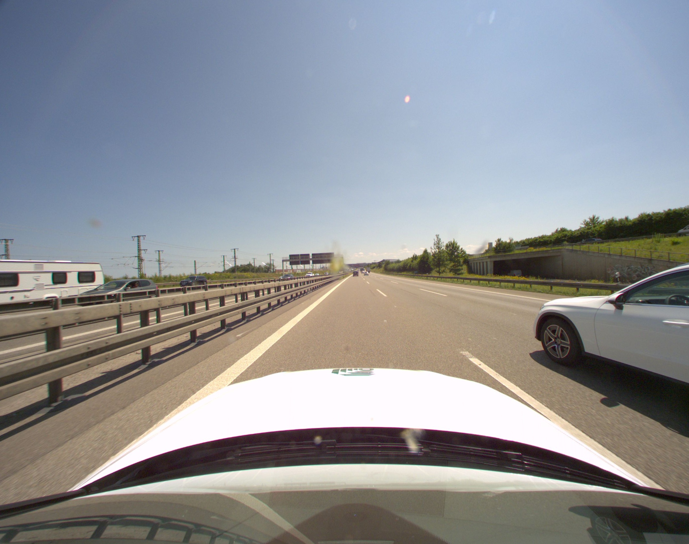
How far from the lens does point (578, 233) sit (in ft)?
212

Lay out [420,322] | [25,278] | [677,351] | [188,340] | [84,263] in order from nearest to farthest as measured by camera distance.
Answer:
[677,351] < [188,340] < [420,322] < [25,278] < [84,263]

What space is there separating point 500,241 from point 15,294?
2989 inches

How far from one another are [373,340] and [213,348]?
332cm

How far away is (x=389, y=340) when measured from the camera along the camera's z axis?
5.73 meters

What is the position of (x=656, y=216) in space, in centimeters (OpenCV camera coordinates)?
(5750, -991, 4830)

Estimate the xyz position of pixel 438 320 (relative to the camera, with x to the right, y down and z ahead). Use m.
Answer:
(2.73, 1.51, 7.91)

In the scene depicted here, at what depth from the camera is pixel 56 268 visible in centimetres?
1423

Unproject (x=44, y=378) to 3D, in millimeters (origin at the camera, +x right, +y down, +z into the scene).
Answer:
(-3099, 1080, 2619)

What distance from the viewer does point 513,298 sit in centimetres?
1377

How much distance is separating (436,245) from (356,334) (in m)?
60.5

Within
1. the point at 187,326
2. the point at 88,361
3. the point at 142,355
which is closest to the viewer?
the point at 88,361

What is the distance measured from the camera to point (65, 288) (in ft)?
48.1

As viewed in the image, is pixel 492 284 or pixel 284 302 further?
pixel 492 284

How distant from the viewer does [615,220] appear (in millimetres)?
56329

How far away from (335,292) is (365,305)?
8.29m

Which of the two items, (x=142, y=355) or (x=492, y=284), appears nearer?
(x=142, y=355)

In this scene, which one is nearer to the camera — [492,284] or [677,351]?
[677,351]

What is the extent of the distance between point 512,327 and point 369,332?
384 centimetres

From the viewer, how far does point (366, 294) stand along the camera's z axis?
1813cm

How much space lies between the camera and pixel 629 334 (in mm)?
3118

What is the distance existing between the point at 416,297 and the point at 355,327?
875 centimetres

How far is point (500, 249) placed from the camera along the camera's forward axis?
63975 mm
